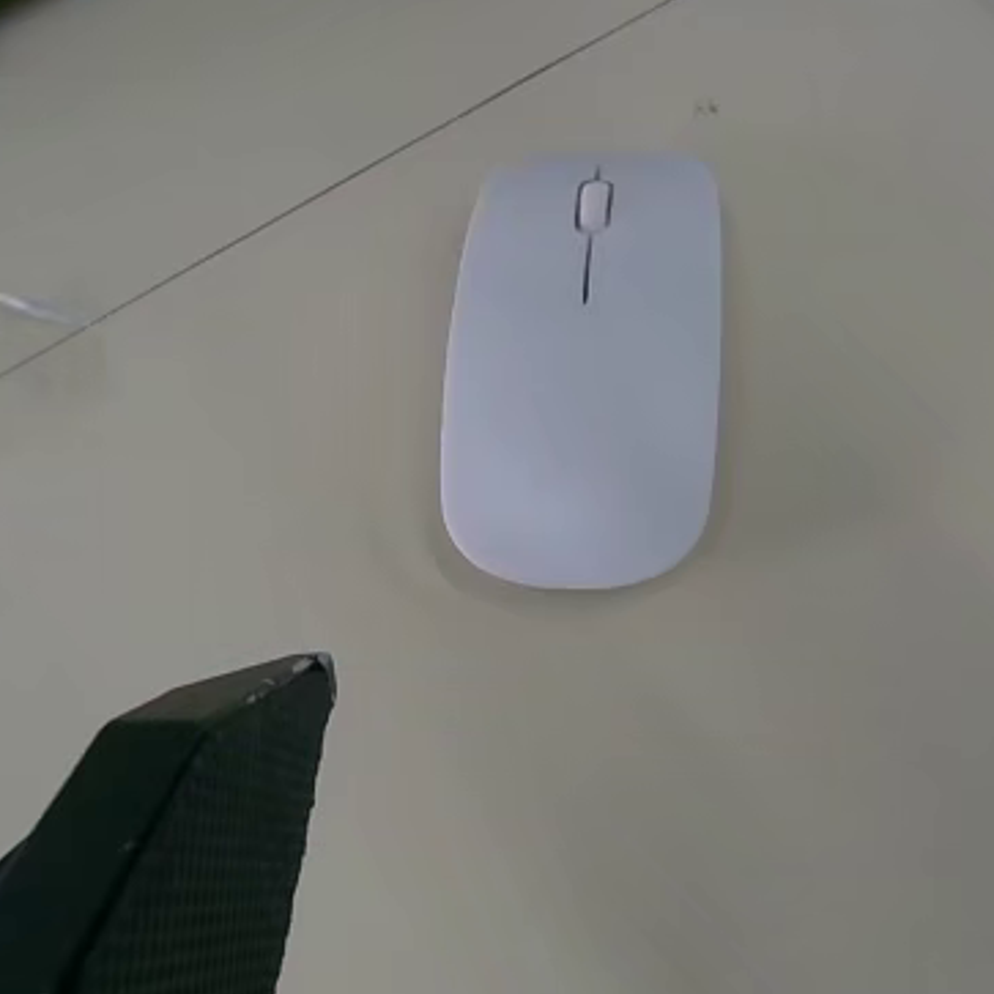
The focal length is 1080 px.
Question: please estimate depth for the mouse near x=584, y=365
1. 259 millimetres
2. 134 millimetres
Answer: 1

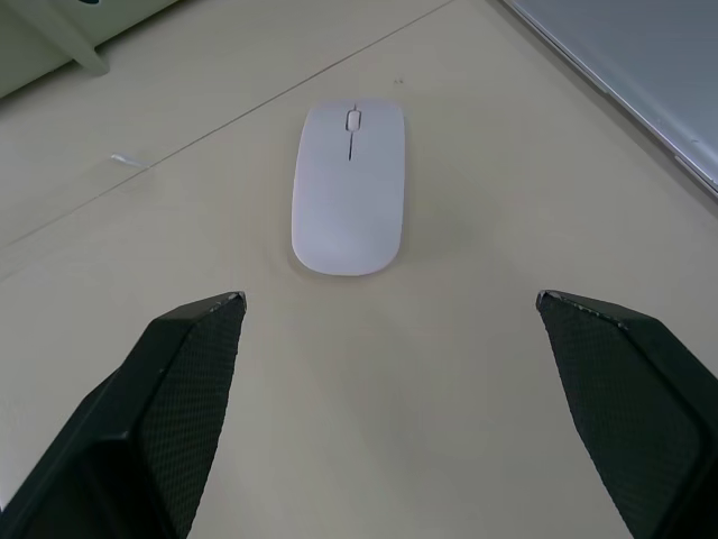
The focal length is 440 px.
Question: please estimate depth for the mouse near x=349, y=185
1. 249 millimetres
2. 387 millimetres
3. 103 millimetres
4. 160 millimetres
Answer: 1

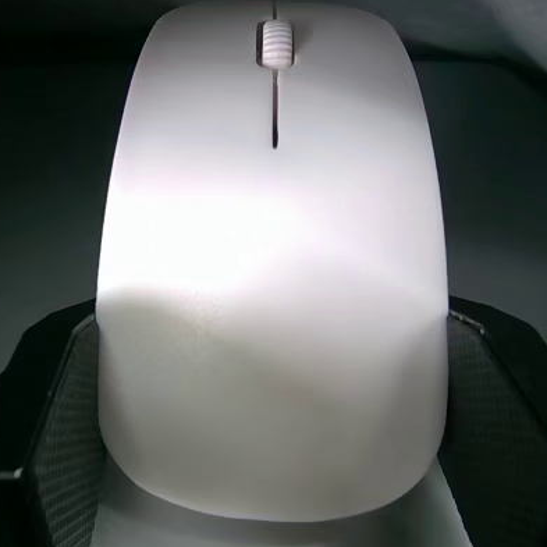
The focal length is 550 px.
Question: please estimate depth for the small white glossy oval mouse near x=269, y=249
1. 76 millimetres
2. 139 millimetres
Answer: 1

